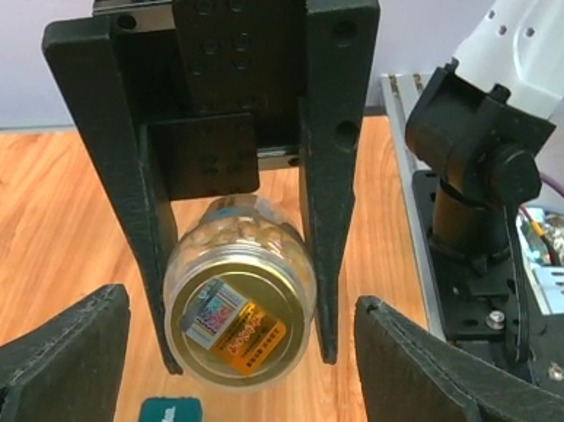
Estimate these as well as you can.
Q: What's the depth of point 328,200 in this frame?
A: It's about 19.1 cm away.
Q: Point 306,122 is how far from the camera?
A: That's 18.6 cm.
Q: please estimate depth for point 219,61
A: The camera is 18.7 cm from point 219,61.
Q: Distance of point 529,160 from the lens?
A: That's 38.5 cm.
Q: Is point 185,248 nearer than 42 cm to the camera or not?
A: yes
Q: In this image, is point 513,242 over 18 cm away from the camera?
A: yes
